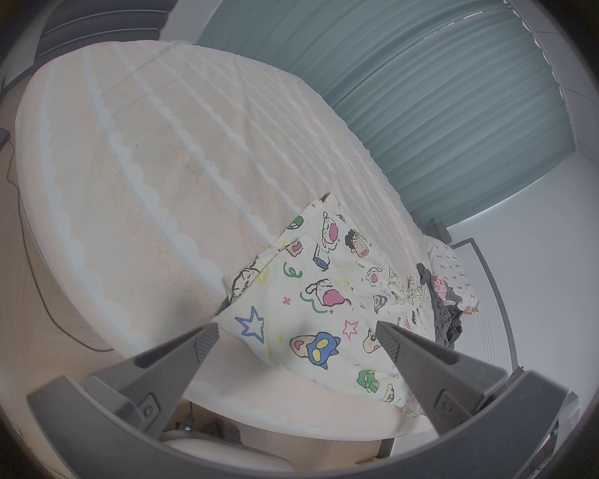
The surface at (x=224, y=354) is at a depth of 0.11 m.
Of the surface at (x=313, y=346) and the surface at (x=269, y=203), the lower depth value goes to the surface at (x=313, y=346).
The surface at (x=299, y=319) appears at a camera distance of 0.14 m.
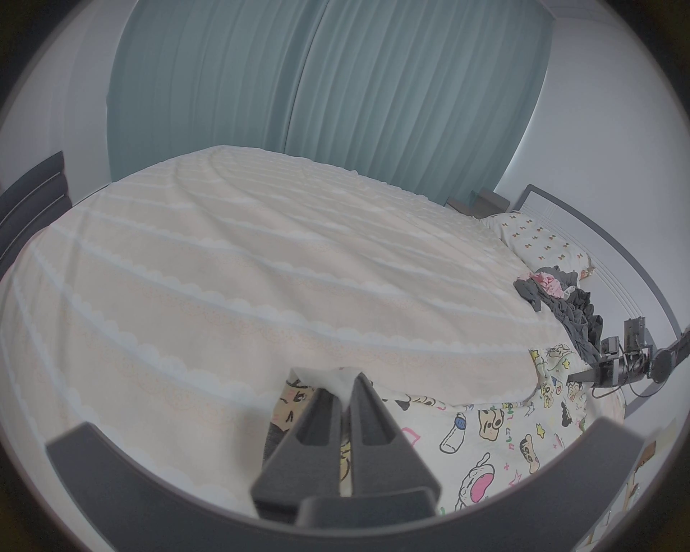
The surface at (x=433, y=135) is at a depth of 1.01 m.
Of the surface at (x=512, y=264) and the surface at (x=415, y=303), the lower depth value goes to the surface at (x=415, y=303).
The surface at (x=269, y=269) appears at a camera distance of 0.21 m.
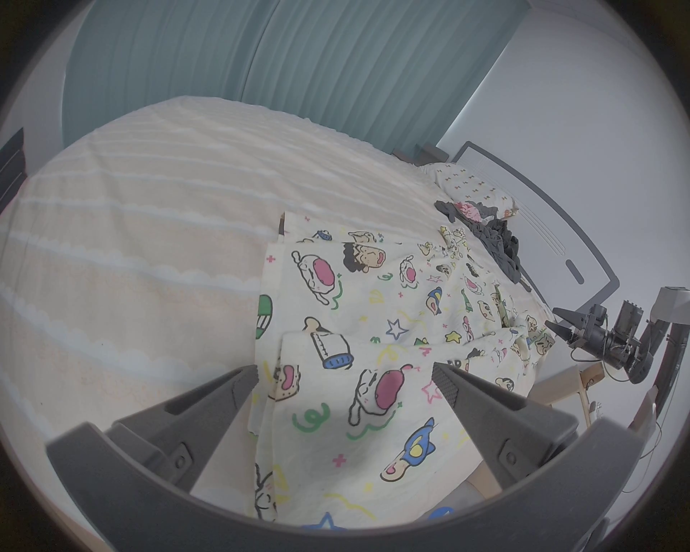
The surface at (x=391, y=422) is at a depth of 0.10 m.
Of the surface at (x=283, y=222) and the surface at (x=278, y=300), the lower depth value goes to the surface at (x=278, y=300).
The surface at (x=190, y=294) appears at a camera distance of 0.12 m.
